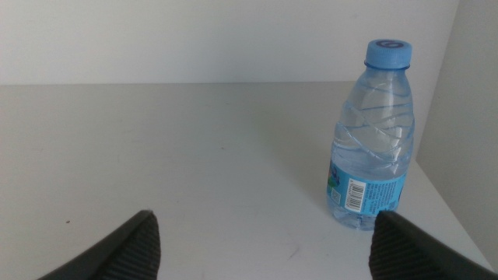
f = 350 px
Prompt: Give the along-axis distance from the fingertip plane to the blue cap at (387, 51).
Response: Measured along the approach axis, the fingertips are short of the blue cap at (387, 51) by 15.1 cm.

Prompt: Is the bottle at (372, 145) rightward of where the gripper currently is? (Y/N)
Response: Y.

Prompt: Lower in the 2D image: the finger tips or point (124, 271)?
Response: Point (124, 271) is lower in the 2D image.

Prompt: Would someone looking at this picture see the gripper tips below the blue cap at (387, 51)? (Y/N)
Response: Y.

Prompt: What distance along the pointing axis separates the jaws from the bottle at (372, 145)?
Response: The along-axis distance from the fingertips to the bottle at (372, 145) works out to 15.5 cm.

